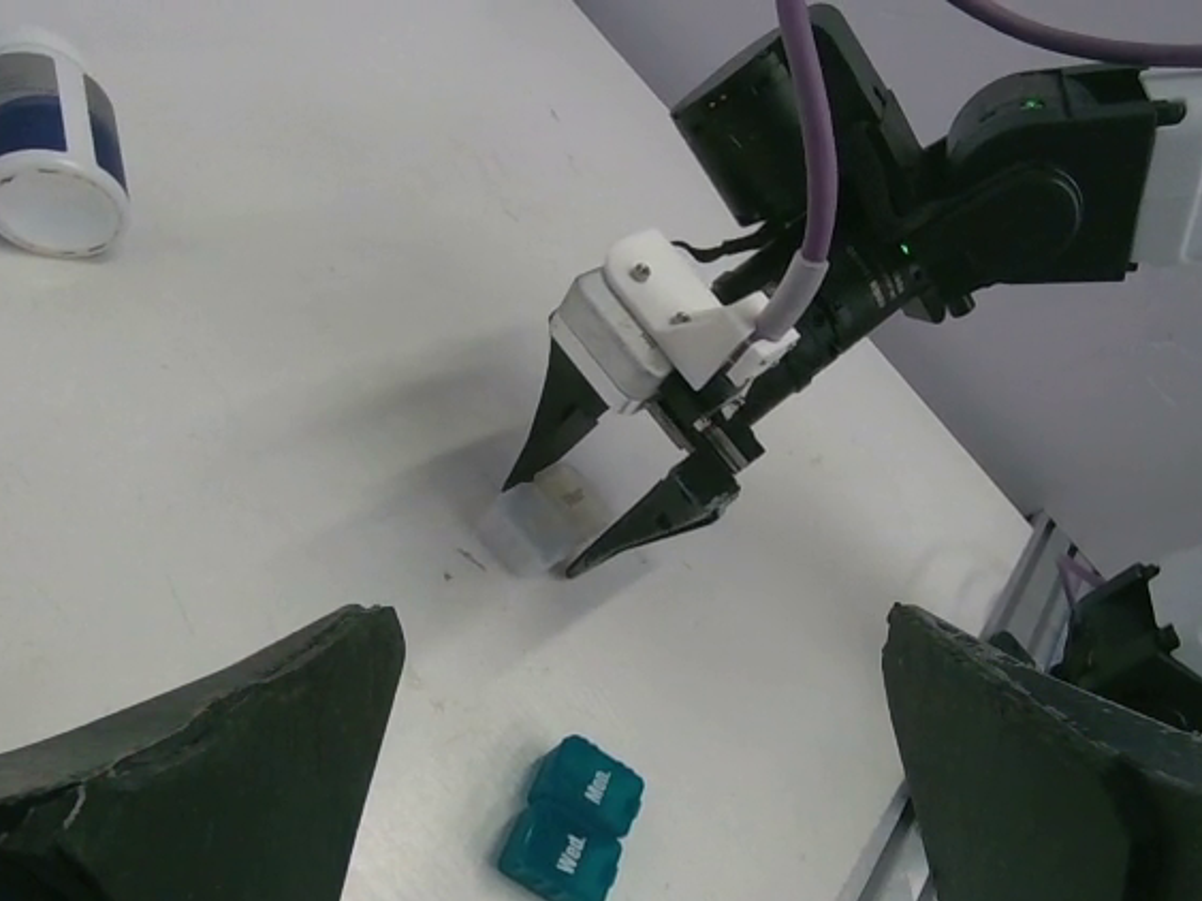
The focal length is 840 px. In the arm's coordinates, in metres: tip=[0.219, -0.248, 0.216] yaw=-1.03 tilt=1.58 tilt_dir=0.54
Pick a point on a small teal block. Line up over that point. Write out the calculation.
Small teal block: at (564, 863)
Going straight down, the gripper lands at: (321, 894)
Offset right in the image ≈ 0.078 m
Offset up in the image ≈ 0.017 m
Image right, in the arm's axes = (cos(yaw), sin(yaw)) = (cos(-1.03), sin(-1.03)) = (0.515, -0.857)
Image up, in the arm's axes = (-sin(yaw), cos(yaw)) = (0.857, 0.515)
Move = offset right × image right + offset up × image up = 0.078 × (0.515, -0.857) + 0.017 × (0.857, 0.515) = (0.055, -0.058) m
New position = tip + move = (0.219, -0.248) + (0.055, -0.058) = (0.274, -0.306) m
Distance to move = √(0.055² + (-0.058)²) = 0.080 m
Already lined up (within 0.02 m)? 0.080 ≥ 0.02, so no
